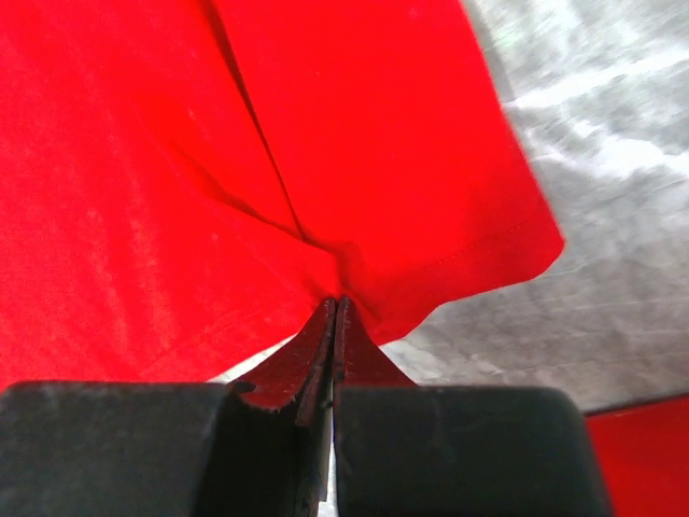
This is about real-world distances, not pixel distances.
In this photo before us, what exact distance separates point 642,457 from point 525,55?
6.34 inches

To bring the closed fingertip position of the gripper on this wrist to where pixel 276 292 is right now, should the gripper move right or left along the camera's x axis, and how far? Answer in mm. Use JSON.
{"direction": "left", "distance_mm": 28}

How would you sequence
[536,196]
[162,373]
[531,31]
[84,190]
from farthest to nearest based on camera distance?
[162,373] > [84,190] > [536,196] > [531,31]

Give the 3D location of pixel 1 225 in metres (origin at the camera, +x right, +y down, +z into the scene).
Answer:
(-0.153, -0.013, 0.182)

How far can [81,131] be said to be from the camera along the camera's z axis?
15.2 cm

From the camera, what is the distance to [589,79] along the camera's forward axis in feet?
0.394

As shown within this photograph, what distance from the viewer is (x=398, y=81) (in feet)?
0.413

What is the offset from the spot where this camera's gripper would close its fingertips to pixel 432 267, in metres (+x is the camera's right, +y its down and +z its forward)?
(0.035, -0.014, 0.009)

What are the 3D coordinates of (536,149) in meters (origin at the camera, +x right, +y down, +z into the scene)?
(0.058, -0.034, 0.133)

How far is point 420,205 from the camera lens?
0.147m

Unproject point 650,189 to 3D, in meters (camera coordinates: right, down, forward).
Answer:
(0.096, -0.022, 0.135)

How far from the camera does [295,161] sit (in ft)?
0.470

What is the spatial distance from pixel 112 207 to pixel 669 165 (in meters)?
0.199

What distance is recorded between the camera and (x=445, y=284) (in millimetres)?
163

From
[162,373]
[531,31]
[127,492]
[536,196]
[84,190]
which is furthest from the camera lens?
[162,373]

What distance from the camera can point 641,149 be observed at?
0.129 metres

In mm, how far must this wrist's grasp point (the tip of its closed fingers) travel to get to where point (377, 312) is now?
29

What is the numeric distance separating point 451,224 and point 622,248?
2.41 inches

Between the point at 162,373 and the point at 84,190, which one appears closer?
the point at 84,190

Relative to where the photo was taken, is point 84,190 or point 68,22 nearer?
point 68,22

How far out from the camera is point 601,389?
0.189 m

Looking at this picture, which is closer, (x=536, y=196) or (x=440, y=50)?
(x=440, y=50)

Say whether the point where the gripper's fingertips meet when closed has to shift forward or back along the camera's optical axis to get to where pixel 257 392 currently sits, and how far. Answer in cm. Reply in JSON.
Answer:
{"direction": "back", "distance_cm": 7.8}

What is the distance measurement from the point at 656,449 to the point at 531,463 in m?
0.187

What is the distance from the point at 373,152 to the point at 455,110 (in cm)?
2.9

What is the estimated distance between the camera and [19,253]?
0.191 m

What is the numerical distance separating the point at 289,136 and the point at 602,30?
9.5 centimetres
